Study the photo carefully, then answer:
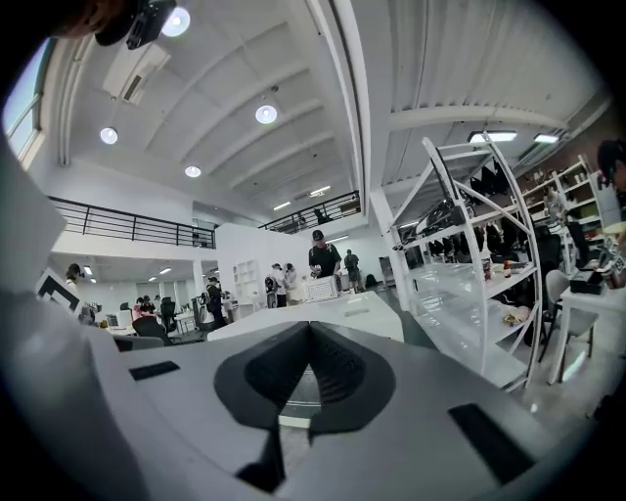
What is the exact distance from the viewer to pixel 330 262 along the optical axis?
2456mm

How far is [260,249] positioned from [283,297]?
72.97 inches

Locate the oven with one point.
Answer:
(321, 289)

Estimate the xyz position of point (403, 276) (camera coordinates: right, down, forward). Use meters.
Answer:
(1.716, 0.508, 2.492)

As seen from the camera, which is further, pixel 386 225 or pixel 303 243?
pixel 303 243

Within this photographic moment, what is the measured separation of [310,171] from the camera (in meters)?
6.94

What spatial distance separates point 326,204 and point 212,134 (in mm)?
5226

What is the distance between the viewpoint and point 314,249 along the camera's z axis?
8.402ft

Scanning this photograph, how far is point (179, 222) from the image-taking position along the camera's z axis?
4345mm

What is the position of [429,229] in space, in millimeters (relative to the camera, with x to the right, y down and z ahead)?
(1012, -171, 1067)

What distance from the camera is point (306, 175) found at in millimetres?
7168

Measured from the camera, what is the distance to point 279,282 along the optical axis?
3597mm

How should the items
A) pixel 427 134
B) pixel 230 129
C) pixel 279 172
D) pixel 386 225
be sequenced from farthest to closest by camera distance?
pixel 279 172 → pixel 230 129 → pixel 386 225 → pixel 427 134

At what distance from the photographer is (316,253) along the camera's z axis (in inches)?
99.52

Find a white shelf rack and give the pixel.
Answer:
(469, 274)

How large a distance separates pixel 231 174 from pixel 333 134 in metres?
4.78

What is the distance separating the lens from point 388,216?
103.87 inches

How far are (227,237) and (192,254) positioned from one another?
4.713 feet

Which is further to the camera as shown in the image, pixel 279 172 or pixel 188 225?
pixel 279 172
